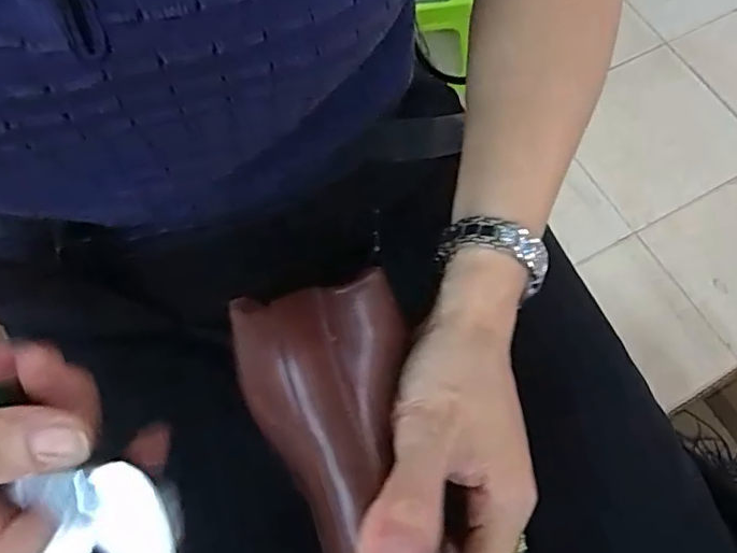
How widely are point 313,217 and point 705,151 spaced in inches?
50.10

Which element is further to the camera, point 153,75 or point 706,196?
point 706,196

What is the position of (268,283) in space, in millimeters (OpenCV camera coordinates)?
(-53, 5, 362)

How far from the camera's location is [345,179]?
1.170 feet

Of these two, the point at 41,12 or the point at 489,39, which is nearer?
the point at 41,12

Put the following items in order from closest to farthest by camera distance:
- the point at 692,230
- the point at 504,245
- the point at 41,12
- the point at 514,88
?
1. the point at 41,12
2. the point at 504,245
3. the point at 514,88
4. the point at 692,230

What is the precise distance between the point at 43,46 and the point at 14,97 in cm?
1.7

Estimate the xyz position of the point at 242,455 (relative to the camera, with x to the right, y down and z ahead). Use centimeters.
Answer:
(-6.7, 10.1, 35.3)

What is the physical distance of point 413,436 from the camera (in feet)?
0.690

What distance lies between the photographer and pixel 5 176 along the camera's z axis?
220 millimetres

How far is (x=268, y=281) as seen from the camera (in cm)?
36.2

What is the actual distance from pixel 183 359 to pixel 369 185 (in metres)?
0.143

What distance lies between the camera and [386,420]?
8.80 inches

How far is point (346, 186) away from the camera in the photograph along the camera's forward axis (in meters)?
0.359

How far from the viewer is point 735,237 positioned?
118.2cm

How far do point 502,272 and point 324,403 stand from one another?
0.095 meters

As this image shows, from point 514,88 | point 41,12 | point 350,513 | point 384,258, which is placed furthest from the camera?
point 384,258

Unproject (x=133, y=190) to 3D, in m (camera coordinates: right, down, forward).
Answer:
(-0.088, -0.032, 0.261)

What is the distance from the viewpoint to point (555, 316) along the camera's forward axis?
0.325m

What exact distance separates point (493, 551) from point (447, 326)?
0.087 metres

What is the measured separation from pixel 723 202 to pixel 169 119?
1313 mm

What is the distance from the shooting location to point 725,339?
3.501 feet

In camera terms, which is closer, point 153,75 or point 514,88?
point 153,75
